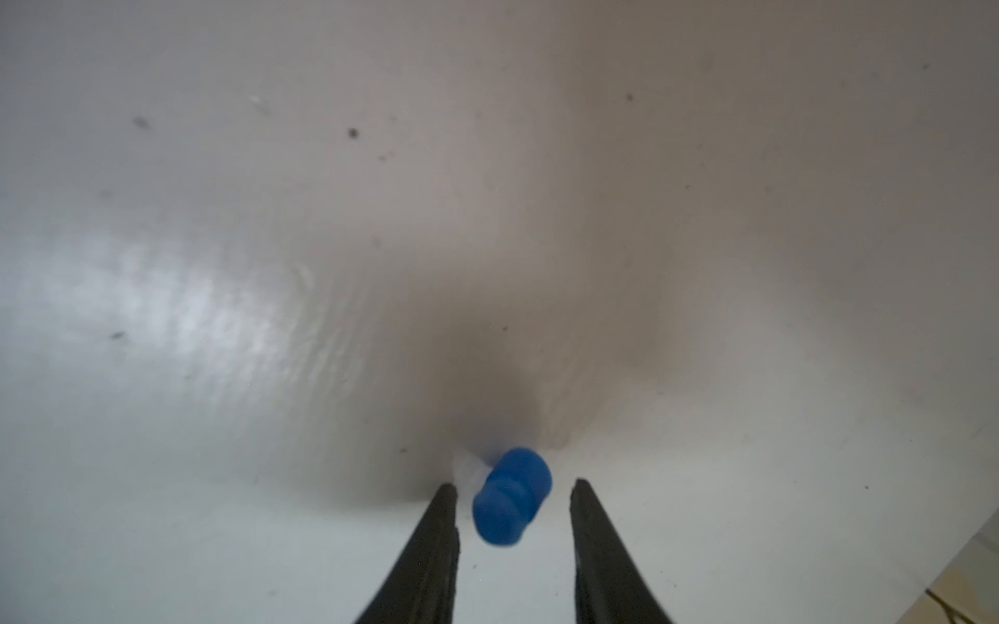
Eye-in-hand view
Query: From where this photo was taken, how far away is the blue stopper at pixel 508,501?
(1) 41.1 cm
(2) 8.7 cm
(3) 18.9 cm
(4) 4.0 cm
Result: 2
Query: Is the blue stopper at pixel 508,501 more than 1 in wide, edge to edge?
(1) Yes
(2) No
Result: 2
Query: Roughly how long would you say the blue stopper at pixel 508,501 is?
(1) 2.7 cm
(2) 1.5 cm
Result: 1
